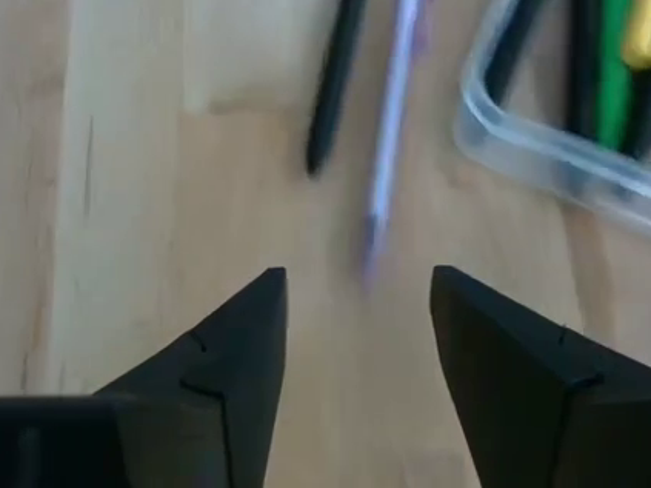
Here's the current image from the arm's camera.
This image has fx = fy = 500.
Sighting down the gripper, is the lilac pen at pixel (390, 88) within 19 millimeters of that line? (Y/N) N.
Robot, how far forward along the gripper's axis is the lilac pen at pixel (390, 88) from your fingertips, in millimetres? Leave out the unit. 85
